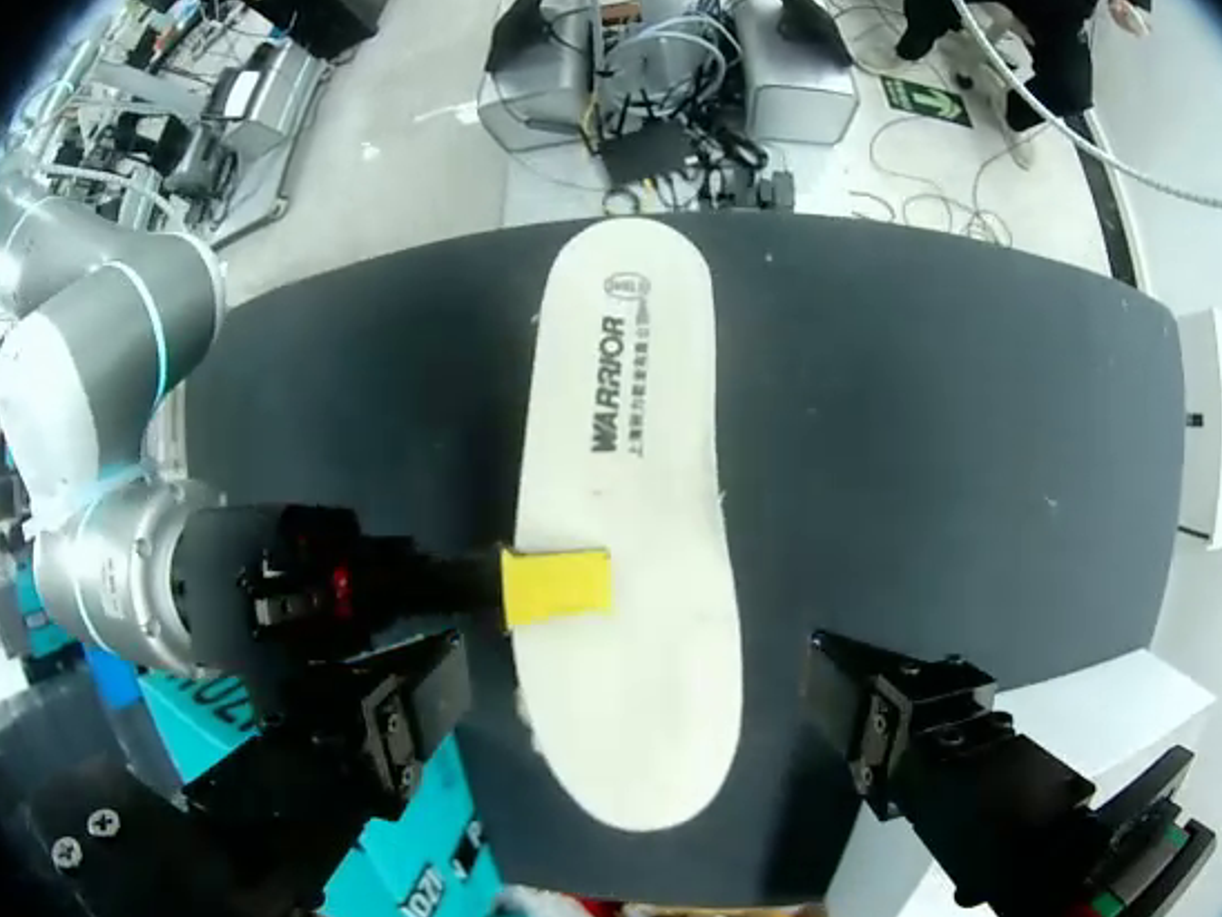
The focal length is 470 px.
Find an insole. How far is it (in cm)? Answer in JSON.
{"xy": [632, 688], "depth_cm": 16.2}
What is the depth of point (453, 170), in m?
1.031
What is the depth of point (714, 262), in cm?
29.7
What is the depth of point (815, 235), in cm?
28.5
